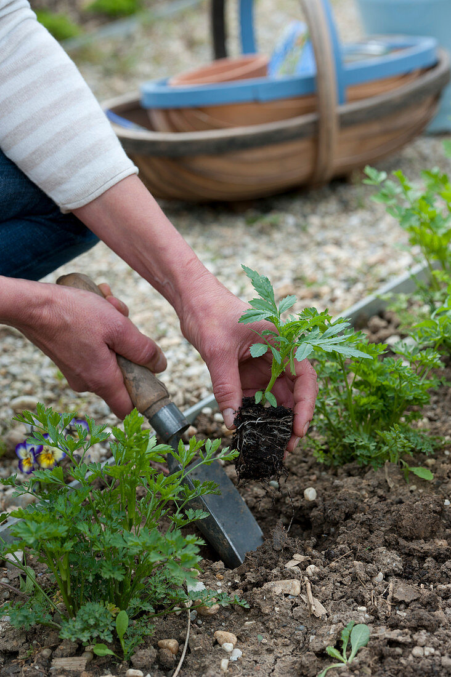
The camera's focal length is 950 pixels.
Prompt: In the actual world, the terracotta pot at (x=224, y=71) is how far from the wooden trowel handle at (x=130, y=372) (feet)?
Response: 3 ft

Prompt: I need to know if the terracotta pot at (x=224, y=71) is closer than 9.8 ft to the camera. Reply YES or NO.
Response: YES

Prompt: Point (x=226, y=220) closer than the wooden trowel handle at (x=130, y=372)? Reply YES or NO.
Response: NO

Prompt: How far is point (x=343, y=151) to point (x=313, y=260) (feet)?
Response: 1 ft

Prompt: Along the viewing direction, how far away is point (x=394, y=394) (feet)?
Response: 3 ft

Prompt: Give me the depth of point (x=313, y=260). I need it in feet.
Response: 5 ft

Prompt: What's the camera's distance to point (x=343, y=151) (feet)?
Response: 5 ft

